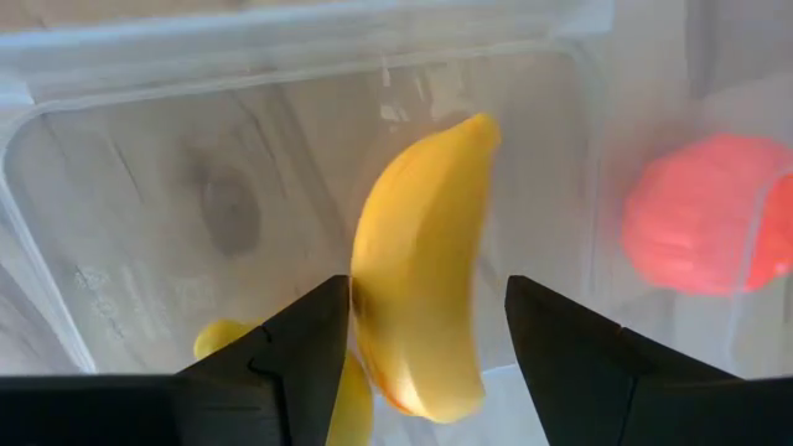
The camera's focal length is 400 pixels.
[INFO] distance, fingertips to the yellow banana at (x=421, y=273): 1.1 cm
